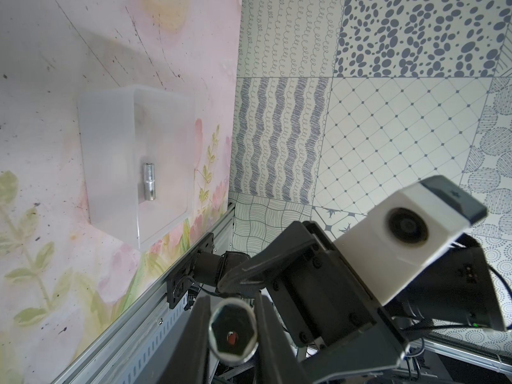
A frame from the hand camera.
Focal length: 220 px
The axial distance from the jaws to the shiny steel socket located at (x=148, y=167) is 21.1 cm.
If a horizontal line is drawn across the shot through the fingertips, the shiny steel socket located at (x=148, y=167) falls above it.
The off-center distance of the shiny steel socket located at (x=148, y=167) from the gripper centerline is 11.1 cm to the left.
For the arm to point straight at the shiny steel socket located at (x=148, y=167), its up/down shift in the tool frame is 2.1 cm down.
